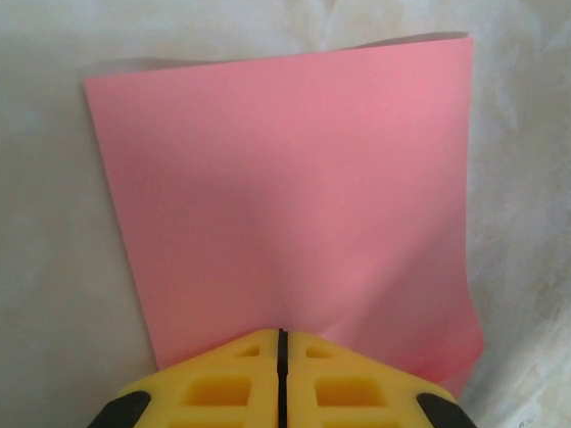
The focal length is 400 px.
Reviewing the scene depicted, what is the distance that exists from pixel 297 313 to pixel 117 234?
46 millimetres

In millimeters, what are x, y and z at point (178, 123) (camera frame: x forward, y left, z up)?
(72, 19, 16)

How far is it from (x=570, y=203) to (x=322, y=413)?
15.8 cm

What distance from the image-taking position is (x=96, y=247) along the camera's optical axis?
0.069m

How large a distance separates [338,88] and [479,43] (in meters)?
0.054

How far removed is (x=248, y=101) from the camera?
0.078 meters

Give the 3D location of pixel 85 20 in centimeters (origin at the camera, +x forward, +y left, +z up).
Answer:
(6.1, 3.1, 3.0)

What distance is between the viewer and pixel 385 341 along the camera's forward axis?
0.118 meters

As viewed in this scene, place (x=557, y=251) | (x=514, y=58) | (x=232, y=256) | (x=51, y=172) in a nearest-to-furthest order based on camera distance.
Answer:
(x=51, y=172) → (x=232, y=256) → (x=514, y=58) → (x=557, y=251)

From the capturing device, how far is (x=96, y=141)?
66 mm

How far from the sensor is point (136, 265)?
0.241 ft

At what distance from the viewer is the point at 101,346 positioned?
74 mm

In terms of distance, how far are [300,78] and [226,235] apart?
0.119 feet

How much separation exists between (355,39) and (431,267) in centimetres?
7.0

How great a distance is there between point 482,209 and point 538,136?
0.037 metres

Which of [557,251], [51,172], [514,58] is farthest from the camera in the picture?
[557,251]

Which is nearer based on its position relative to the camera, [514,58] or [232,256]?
[232,256]

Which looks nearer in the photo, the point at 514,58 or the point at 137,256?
the point at 137,256

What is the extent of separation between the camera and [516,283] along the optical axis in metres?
0.155

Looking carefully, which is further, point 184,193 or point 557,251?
point 557,251

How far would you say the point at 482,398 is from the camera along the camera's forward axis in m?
0.160

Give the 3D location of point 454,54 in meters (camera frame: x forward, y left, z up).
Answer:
(0.108, -0.046, 0.043)

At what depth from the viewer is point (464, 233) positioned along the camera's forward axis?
128 mm
